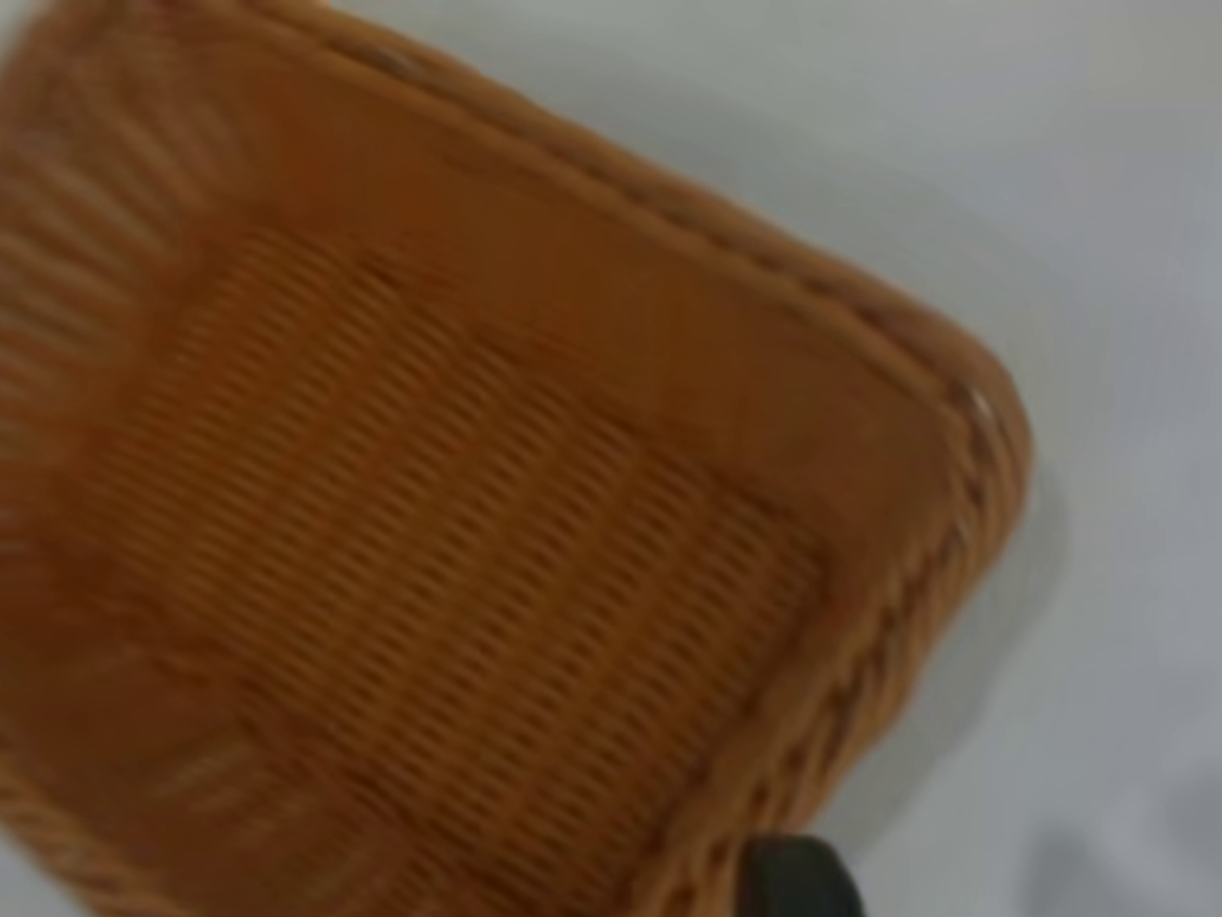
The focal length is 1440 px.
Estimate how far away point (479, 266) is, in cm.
38.2
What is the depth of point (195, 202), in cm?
42.6
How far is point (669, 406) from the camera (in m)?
0.36
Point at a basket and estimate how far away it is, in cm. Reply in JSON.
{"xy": [389, 527], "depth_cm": 40.2}
